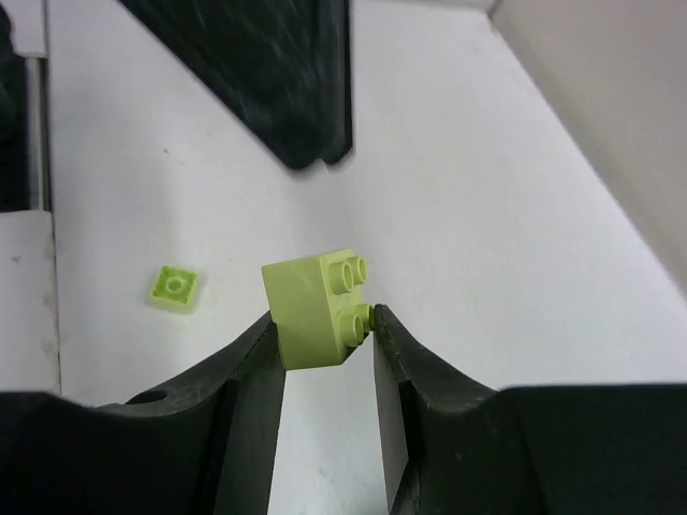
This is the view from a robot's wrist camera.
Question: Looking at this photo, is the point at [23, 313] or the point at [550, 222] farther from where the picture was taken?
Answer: point at [550, 222]

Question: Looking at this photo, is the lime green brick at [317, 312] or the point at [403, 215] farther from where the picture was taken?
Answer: point at [403, 215]

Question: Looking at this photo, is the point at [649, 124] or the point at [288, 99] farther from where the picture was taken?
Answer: point at [649, 124]

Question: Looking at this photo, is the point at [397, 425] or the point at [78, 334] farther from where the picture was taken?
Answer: point at [78, 334]

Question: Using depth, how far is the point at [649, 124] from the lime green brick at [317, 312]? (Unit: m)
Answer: 0.662

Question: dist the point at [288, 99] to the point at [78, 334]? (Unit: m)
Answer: 0.333

